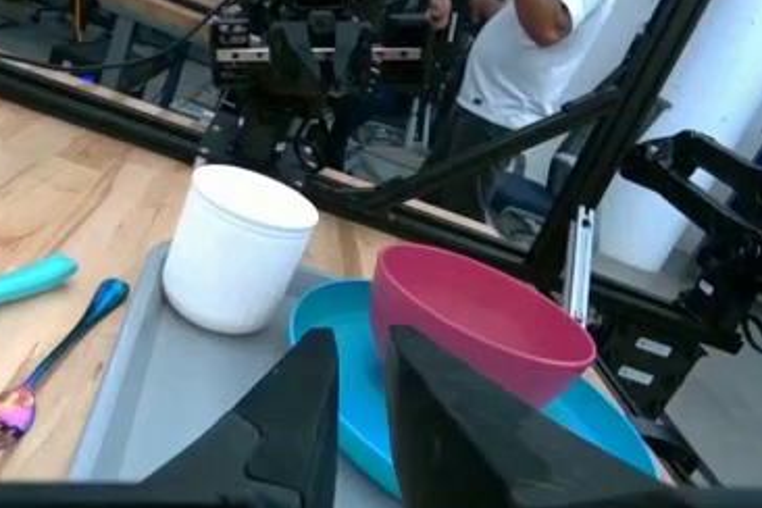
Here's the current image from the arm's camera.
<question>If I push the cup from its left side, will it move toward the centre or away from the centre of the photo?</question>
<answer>toward the centre</answer>
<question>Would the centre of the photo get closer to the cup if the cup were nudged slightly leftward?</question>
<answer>no</answer>
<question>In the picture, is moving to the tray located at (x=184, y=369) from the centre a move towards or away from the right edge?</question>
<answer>away from</answer>
